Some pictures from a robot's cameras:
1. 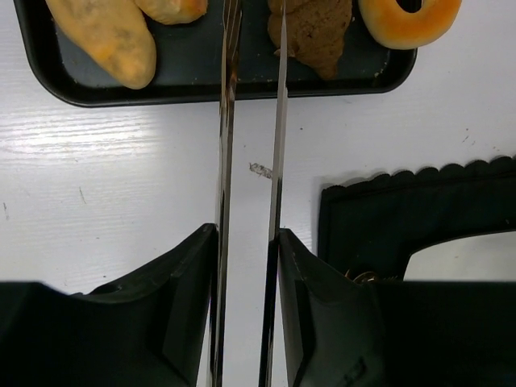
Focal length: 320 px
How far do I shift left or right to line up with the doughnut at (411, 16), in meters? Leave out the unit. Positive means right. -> 0.137
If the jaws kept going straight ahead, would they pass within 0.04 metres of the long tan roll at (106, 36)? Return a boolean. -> False
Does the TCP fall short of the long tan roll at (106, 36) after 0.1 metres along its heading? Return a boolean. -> True
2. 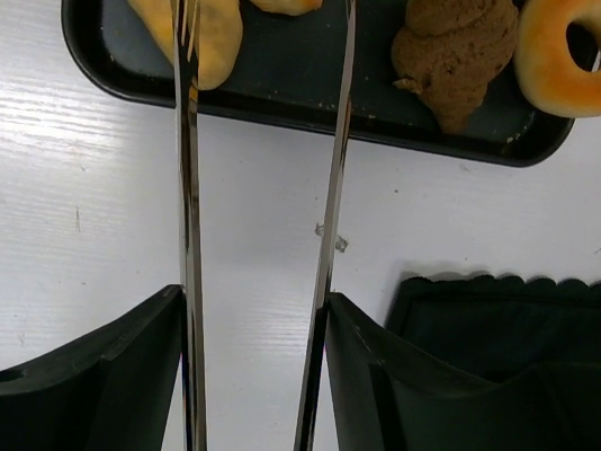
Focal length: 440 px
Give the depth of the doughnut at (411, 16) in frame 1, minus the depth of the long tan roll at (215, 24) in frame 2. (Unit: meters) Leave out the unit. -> 0.041
